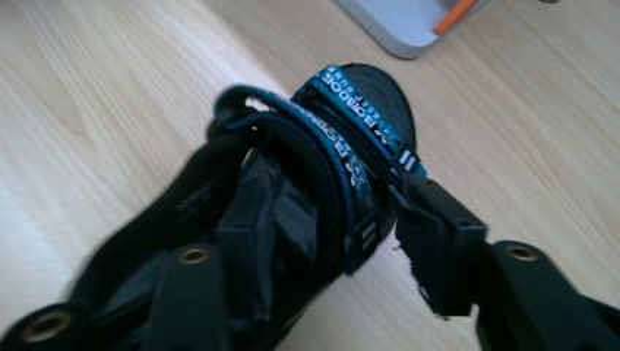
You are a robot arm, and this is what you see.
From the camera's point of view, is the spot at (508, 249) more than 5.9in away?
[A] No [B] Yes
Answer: [A]
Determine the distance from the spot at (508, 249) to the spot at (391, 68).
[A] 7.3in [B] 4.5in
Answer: [A]
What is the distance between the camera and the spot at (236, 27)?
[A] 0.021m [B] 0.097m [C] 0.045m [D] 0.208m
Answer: [D]
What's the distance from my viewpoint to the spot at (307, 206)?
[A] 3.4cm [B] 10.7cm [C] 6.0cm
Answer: [B]
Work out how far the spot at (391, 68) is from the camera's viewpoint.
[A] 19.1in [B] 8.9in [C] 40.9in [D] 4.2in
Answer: [B]
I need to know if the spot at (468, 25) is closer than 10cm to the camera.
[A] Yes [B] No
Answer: [B]
